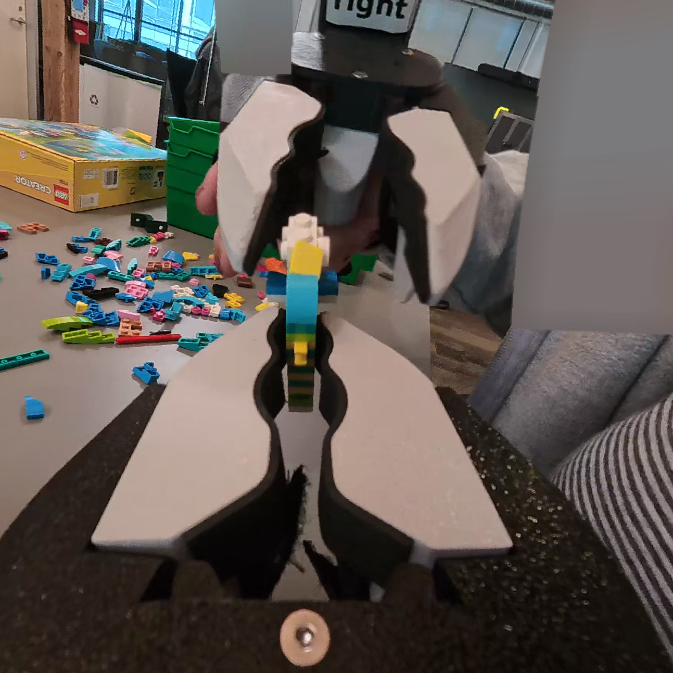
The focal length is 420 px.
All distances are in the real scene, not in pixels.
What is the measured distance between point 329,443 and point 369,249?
191 millimetres

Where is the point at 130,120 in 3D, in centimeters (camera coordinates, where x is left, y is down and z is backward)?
(199.0, -206.9, -391.5)

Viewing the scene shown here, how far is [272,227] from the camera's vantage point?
123 millimetres

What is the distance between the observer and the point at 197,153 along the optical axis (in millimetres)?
500

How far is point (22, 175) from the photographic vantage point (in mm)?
475

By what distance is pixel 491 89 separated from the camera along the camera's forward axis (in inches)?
207.07

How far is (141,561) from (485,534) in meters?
0.052

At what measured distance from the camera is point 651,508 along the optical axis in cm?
17.4

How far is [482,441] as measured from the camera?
0.084 meters

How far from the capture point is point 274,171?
12.6 cm

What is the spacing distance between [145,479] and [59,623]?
0.076ft

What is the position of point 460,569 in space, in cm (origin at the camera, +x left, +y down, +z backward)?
(-1.8, 3.4, -6.2)

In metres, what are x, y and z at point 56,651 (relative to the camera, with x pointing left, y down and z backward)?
(0.032, 0.036, -0.044)

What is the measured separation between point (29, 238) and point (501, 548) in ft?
1.567

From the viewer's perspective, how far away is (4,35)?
3.698 meters

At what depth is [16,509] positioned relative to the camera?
6.51 inches
